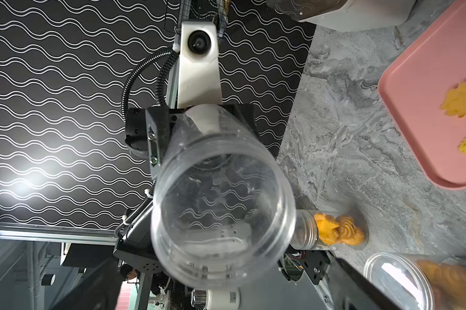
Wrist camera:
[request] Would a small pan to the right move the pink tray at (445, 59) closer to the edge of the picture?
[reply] No.
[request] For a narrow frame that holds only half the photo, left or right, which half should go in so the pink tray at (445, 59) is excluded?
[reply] Left.
